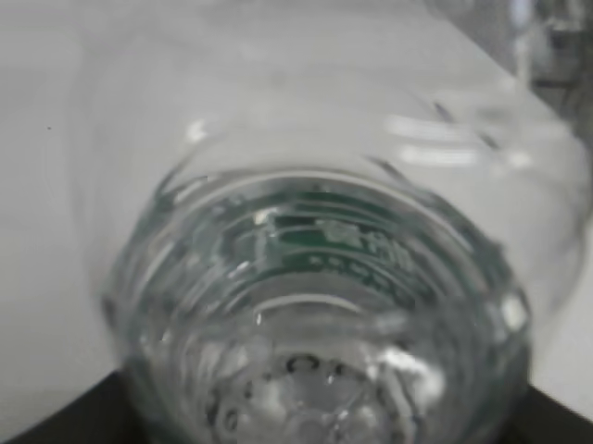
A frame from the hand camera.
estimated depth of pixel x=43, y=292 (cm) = 20.7
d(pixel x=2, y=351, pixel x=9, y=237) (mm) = 60
